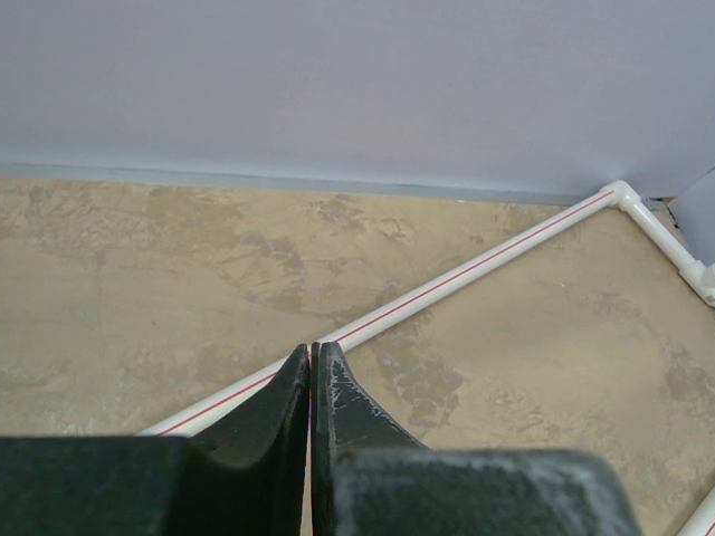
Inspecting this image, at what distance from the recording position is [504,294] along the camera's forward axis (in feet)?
2.10

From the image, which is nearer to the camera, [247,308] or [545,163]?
[247,308]

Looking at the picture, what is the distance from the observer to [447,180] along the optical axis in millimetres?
723

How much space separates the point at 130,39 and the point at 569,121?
21.26 inches

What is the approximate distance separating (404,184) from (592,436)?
40.4cm

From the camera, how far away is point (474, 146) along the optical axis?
668mm

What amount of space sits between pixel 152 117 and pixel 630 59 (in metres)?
0.56

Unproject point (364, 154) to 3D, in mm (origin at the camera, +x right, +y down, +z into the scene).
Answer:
(9, -151, 643)

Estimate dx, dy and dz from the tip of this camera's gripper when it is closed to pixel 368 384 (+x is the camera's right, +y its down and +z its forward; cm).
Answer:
(2.3, 10.0, 37.2)

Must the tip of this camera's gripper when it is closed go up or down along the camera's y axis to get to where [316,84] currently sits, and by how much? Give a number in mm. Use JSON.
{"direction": "up", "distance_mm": 229}

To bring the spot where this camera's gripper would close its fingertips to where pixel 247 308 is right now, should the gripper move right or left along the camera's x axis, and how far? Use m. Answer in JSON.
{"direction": "left", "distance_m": 0.110}

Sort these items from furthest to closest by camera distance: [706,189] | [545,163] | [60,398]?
[706,189] > [545,163] > [60,398]

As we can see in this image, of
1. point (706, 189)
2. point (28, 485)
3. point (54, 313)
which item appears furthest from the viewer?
point (706, 189)

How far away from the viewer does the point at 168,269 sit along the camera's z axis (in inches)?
20.56

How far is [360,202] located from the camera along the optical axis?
2.146 feet

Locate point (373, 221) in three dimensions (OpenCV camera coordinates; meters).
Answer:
(0.021, -0.062, 0.643)

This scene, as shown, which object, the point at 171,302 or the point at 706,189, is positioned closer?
the point at 171,302

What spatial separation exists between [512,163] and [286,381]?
0.68m

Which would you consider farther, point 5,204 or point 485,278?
point 485,278

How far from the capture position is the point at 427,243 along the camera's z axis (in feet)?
2.13

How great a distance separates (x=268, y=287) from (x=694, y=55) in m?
0.58

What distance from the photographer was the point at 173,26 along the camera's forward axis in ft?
1.46

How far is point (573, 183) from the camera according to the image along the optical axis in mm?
787

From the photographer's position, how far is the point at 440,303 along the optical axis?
0.60 meters

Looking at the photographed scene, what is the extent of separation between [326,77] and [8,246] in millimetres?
379

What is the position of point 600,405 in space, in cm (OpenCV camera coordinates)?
(29.9, 17.0, 59.2)

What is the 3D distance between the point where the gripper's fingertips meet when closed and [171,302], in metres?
0.40
